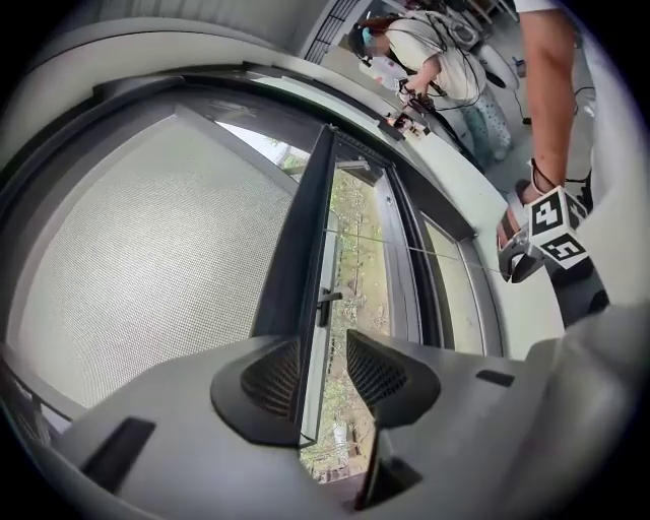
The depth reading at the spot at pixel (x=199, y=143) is 13.2 inches.
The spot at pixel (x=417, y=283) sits 9.1 inches from the camera.
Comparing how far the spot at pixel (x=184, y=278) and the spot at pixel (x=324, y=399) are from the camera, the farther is the spot at pixel (x=324, y=399).
